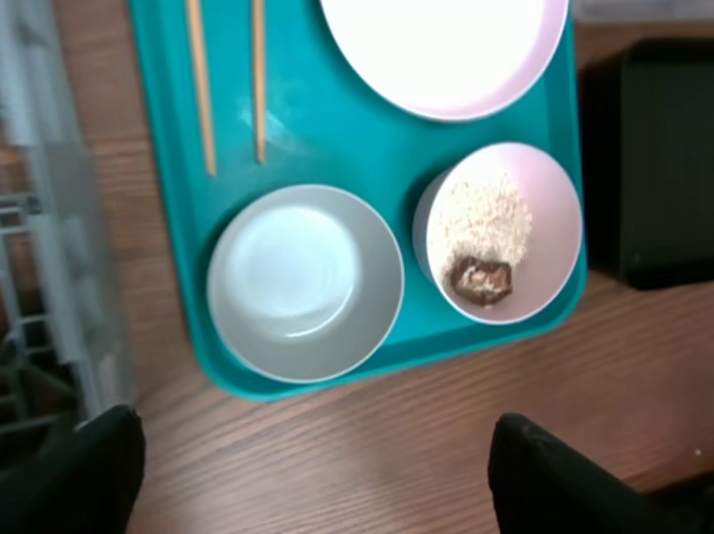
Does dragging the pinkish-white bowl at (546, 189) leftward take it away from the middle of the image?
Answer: no
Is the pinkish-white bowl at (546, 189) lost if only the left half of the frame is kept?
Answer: yes
